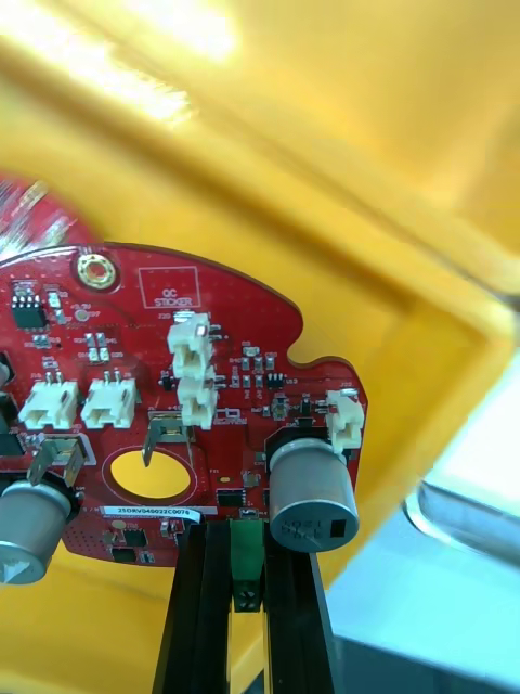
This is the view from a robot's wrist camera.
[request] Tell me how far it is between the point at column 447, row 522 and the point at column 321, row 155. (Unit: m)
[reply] About 0.236m
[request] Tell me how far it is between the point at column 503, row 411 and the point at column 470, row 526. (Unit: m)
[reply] About 0.078m
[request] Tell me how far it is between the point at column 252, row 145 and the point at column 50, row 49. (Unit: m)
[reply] About 0.067m
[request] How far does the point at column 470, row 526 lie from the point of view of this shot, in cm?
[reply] About 26.9cm
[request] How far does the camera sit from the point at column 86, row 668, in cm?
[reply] About 25.3cm
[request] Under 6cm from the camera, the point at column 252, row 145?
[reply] No
